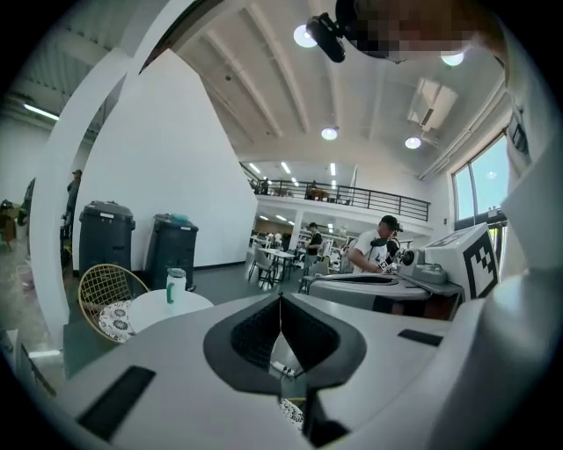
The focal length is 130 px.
Input: From where this photo was taken, how far away is the surface at <176, 206>?
Output: about 1.57 metres
Input: Give me the depth of the surface at <187, 235>.
Output: about 1.29 metres
Input: Let me know the depth of the surface at <333, 338>.
Output: about 0.05 metres
Input: Q: distance between the surface at <176, 206> and the surface at <333, 338>?
Output: about 2.14 metres
Input: So how far away from us is the surface at <257, 312> in this picture?
Output: about 0.07 metres
Input: the depth at the surface at <360, 131>?
Output: about 2.80 metres
